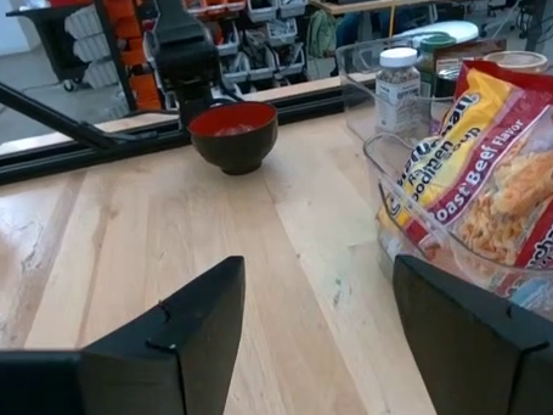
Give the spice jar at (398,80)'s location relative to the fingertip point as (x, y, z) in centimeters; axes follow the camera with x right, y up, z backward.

[13.3, 16.8, -37.1]

